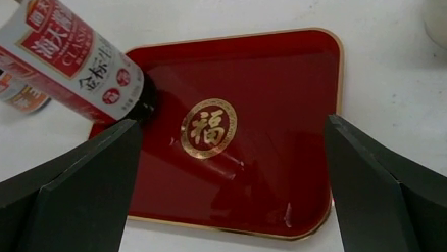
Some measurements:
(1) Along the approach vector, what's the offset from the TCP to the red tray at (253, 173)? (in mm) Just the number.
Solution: 61
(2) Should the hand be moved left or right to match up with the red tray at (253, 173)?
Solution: right
